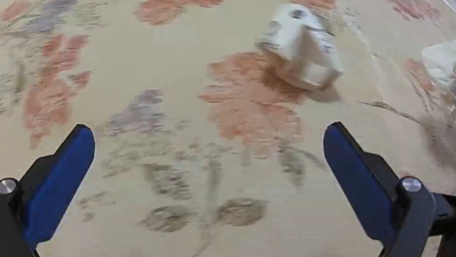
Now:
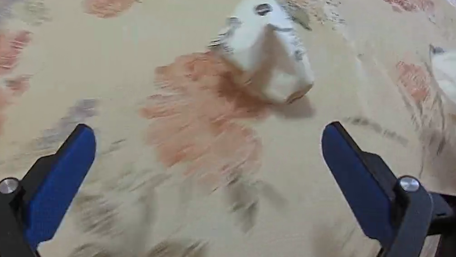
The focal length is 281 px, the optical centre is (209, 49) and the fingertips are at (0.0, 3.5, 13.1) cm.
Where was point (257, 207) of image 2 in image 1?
[304, 170]
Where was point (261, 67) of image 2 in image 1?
[299, 59]
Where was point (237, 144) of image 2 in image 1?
[282, 122]
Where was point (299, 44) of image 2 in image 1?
[328, 41]
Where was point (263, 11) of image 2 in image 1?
[297, 15]
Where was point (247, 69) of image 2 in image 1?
[290, 60]
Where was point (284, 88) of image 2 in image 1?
[317, 77]
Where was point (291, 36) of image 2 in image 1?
[321, 35]
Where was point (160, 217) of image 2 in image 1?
[225, 180]
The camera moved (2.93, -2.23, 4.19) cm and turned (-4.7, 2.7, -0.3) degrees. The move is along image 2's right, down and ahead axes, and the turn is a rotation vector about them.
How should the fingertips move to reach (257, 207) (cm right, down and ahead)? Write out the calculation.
Same point in image 1: (304, 170)
Lens distortion: too large to triangulate
Depth by eye: about 14.3 cm
Right of the camera: about 2.8 cm
Down from the camera: about 9.2 cm
From the fingertips = (right, down, depth) - fingertips = (2.8, 9.2, 14.3) - (0.0, 3.5, 13.1) = (2.8, 5.7, 1.2) cm
If I closed now, would that point be between the fingertips? no
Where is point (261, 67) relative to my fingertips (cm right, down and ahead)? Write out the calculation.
Same point in image 1: (299, 59)
Lens distortion: small
Corrected for the turn = (299, 59) rotated by (4.7, -2.7, 0.3) degrees = (285, 36)
Disparity in y = 36 - 67 = -31 px
Pixels from centre = 36 - 49 = -13 px
Depth = (focal length * move down - pixels from centre * move ahead) / disparity = (281 * (-2.23) - (-13) * 4.19) / (-31) = (-626.63 - (-54.47)) / (-31) = -572.16 / (-31) = 18.5 cm
Right of the camera = (x - centre x) * depth / focal length = (261 - 209) * 18.5 / 281 = 3.4 cm
Down from the camera = (y - centre y) * depth / focal length = (67 - 49) * 18.5 / 281 = 1.2 cm
From the fingertips = (right, down, depth) - fingertips = (3.4, 1.2, 18.5) - (0.0, 3.5, 13.1) = (3.4, -2.3, 5.4) cm
If I closed now, would that point be between the fingertips? no
